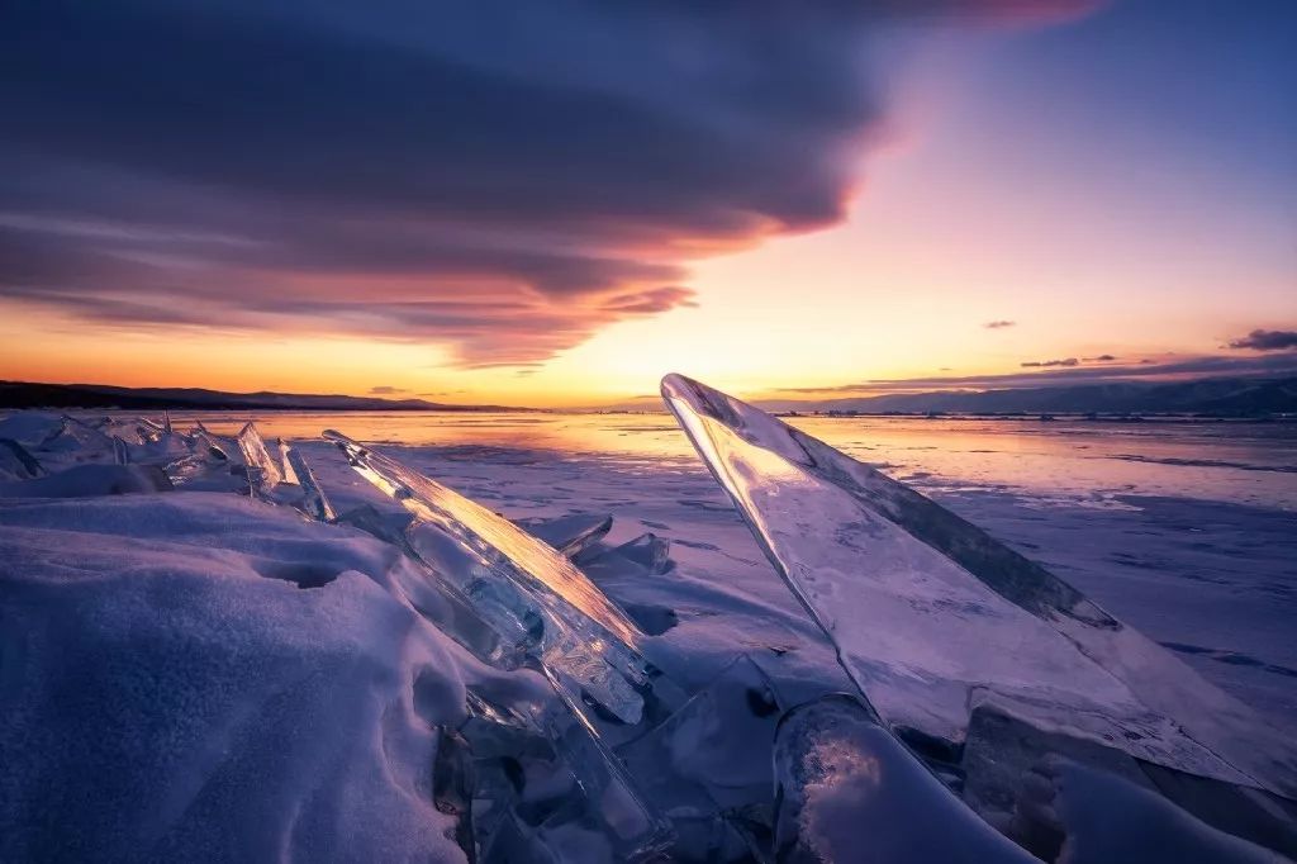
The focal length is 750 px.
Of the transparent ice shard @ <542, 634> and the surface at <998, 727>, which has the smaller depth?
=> the surface at <998, 727>
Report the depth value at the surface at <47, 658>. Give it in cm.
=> 72.1cm
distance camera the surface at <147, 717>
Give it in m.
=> 0.693m
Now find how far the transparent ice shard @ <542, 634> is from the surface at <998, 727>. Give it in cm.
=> 61.9cm
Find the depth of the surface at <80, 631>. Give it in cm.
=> 74.3cm
